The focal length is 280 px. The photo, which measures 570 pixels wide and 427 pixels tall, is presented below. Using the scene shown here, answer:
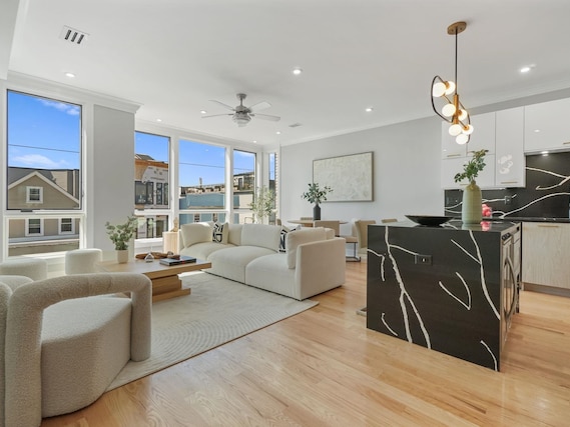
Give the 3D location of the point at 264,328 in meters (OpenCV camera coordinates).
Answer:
(-0.18, 1.05, 2.54)

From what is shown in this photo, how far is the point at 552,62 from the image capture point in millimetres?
3288

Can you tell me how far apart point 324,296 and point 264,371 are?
5.42ft

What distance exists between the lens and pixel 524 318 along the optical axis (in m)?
2.76

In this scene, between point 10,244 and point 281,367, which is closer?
point 281,367

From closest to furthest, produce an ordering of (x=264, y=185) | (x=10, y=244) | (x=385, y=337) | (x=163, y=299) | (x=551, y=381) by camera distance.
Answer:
(x=551, y=381)
(x=385, y=337)
(x=163, y=299)
(x=10, y=244)
(x=264, y=185)

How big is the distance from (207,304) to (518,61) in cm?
460

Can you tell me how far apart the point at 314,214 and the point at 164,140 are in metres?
3.73

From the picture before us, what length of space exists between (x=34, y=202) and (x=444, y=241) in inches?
210

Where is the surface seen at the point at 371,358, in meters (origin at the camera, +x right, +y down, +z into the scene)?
(0.63, 1.06, 2.02)

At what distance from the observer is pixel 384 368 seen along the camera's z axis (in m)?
1.90

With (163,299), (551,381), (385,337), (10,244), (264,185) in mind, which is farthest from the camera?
(264,185)

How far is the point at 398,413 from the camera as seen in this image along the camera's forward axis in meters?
1.49

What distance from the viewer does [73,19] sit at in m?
2.64

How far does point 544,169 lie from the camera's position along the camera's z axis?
12.9 feet

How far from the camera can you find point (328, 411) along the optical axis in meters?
1.51

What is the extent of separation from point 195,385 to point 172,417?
0.88 ft

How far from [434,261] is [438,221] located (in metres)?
0.38

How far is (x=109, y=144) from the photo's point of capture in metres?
4.68

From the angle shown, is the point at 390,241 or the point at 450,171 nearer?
the point at 390,241

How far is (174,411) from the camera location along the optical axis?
1518 mm

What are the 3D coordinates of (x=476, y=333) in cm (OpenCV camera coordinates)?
(133, 84, 192)

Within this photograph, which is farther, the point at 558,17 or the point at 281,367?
the point at 558,17
